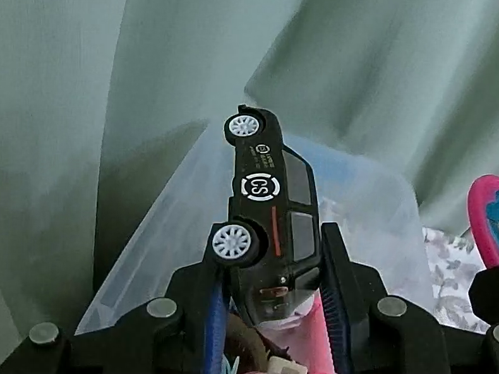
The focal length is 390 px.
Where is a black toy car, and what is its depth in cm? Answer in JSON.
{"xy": [266, 241], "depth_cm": 10.0}
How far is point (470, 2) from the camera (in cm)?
38.3
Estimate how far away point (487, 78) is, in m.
0.450
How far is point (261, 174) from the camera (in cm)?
11.7
